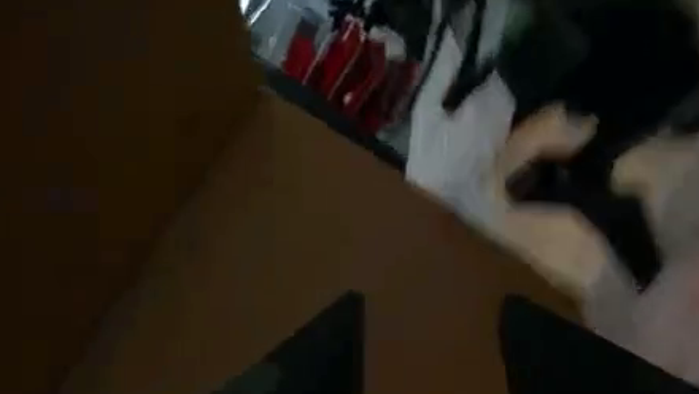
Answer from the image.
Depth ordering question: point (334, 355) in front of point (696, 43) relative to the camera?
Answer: yes
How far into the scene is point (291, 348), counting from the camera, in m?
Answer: approximately 0.076 m
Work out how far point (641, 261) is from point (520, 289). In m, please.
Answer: approximately 0.066 m
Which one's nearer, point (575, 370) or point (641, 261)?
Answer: point (575, 370)
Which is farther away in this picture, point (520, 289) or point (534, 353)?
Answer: point (520, 289)
